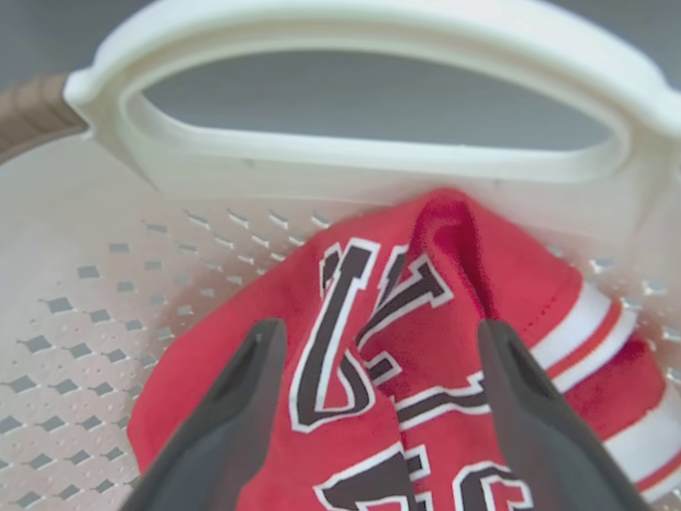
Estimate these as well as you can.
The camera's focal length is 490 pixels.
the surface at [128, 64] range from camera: 9.4 cm.
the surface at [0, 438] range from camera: 14.4 cm.
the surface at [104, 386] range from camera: 17.5 cm.
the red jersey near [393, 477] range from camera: 13.8 cm.
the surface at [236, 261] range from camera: 16.1 cm.
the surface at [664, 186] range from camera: 8.0 cm.
